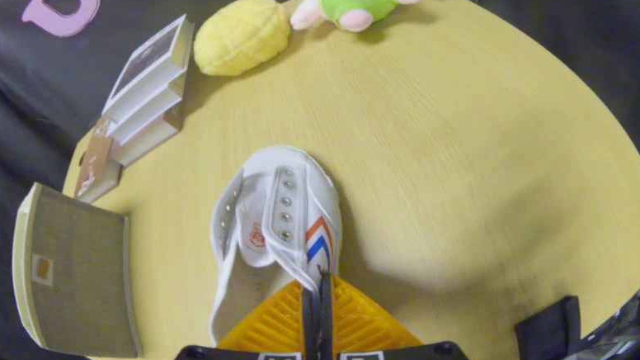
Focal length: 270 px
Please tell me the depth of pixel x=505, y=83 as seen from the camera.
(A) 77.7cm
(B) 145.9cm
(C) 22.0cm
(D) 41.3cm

C

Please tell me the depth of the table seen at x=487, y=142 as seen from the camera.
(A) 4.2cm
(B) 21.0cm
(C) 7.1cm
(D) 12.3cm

B

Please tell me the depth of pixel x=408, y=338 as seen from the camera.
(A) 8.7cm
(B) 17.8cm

A

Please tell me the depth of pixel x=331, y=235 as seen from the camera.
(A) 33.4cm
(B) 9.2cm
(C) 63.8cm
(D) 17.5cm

D

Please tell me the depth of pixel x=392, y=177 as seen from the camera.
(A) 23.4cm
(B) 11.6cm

A

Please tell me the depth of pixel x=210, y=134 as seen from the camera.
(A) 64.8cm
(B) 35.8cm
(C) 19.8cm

B

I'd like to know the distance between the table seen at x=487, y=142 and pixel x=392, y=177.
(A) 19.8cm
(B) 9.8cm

B

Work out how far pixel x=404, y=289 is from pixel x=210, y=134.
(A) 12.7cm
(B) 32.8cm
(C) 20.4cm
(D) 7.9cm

B

